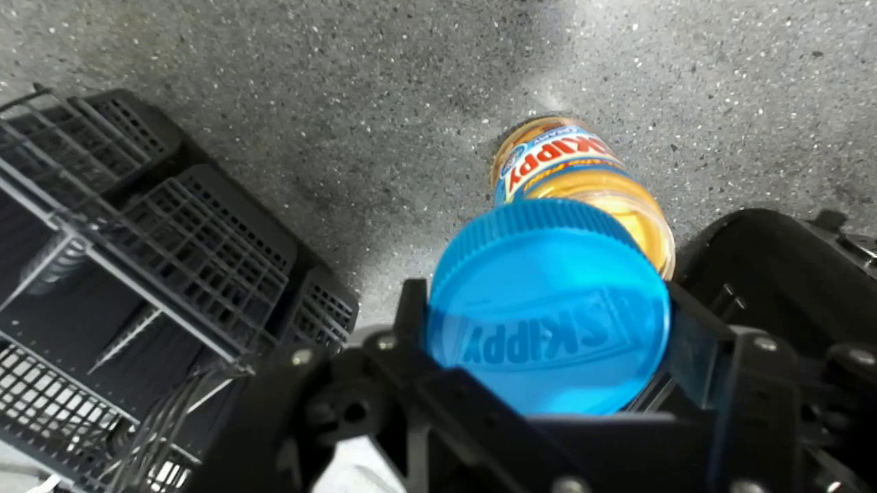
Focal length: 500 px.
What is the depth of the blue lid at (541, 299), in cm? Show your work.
Real size ≈ 7.3 cm
Endpoints: (450, 243), (655, 369)
Size in pixels = √((655 − 450)² + (369 − 243)²) = 241 px
Distance = focal length × real size ÷ size in pixels = 500 × 7.3 ÷ 241 = 15.1 cm
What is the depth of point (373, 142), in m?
0.314
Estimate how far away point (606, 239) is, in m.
0.143
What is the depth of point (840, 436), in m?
0.113
